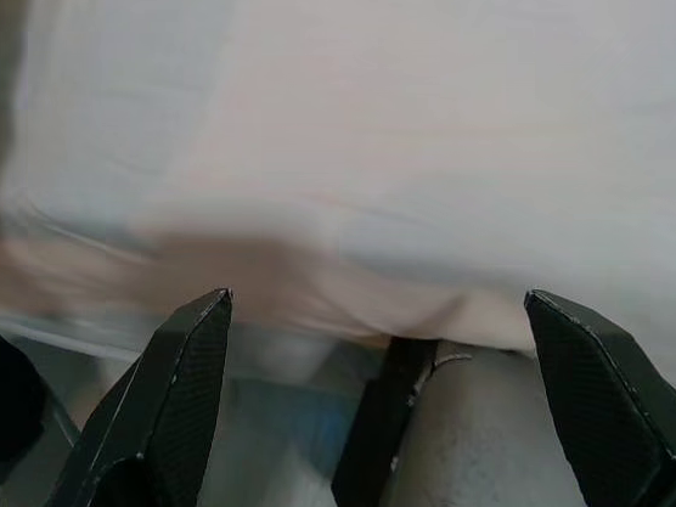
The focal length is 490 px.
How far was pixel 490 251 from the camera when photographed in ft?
0.458

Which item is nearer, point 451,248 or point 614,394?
point 614,394

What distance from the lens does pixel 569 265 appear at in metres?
0.135

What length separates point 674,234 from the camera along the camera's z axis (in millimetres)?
129

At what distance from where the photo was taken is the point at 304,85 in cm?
13.7

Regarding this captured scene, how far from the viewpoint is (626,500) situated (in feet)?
0.242

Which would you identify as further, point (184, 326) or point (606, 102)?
point (606, 102)

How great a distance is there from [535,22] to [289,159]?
2.92 inches

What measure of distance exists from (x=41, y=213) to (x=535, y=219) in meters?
0.157

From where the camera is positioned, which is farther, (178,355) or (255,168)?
(255,168)

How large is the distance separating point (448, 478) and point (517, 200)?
0.263 feet

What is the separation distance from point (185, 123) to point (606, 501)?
0.443 ft

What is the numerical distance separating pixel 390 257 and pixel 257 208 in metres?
0.043

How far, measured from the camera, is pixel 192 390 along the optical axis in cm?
8.3

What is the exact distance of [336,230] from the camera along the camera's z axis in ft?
0.486

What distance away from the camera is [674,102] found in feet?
0.405

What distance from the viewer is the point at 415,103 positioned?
13.3cm

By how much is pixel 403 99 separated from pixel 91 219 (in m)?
0.107

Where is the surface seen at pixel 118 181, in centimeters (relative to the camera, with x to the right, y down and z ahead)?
(-6.9, -2.3, 15.4)

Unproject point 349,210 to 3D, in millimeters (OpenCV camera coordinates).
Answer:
(3, -13, 145)

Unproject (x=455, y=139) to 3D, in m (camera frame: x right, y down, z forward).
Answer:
(0.032, -0.031, 0.133)
